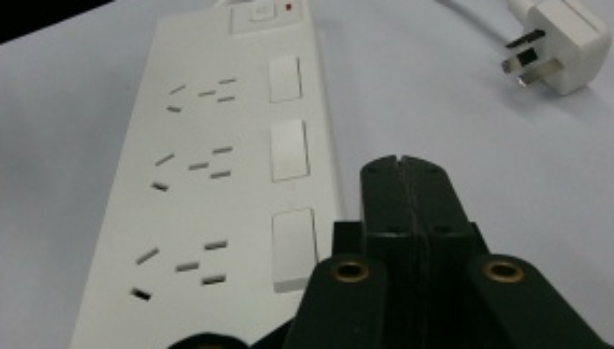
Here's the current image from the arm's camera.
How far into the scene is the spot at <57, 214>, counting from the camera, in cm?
approx. 21.8 cm

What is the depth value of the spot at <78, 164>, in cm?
approx. 23.8 cm

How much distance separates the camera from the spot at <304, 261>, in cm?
approx. 14.7 cm

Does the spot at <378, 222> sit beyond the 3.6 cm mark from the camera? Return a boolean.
true

